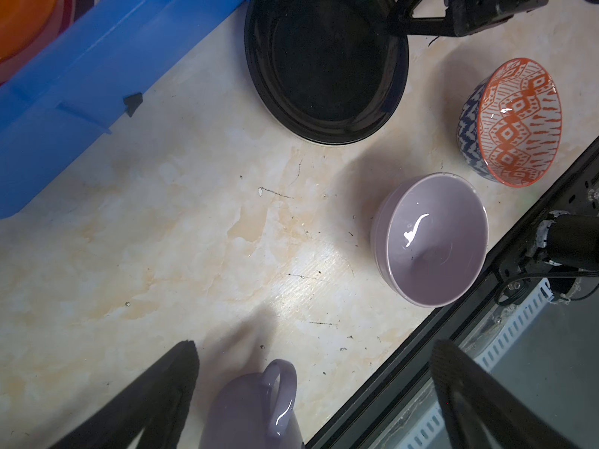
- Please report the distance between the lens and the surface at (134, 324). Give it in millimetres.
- Approximately 226 mm.
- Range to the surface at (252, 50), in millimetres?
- Approximately 211 mm.
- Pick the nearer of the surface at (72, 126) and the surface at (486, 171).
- The surface at (72, 126).
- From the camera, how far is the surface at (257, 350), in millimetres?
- Approximately 257 mm.
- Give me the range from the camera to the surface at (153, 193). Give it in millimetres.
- Approximately 217 mm.
